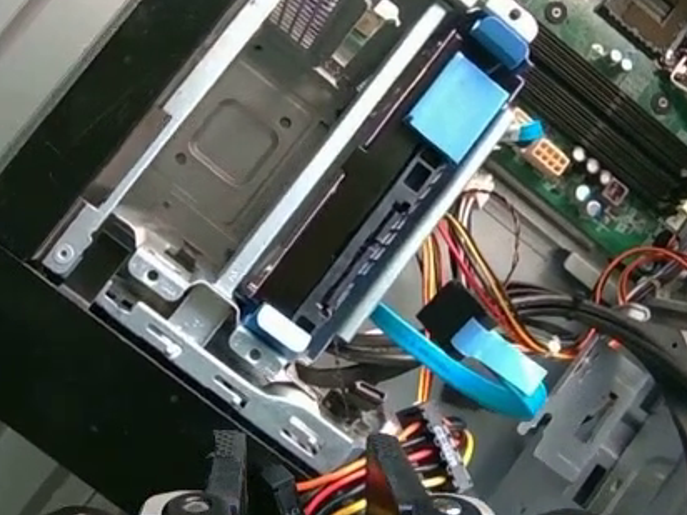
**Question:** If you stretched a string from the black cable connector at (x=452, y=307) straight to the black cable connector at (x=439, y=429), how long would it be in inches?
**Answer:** 1.6 in

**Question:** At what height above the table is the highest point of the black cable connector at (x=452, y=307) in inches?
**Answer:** 7.7 in

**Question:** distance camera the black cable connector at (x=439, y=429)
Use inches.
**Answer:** 7.0 in

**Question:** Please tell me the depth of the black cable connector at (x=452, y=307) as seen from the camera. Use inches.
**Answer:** 6.2 in

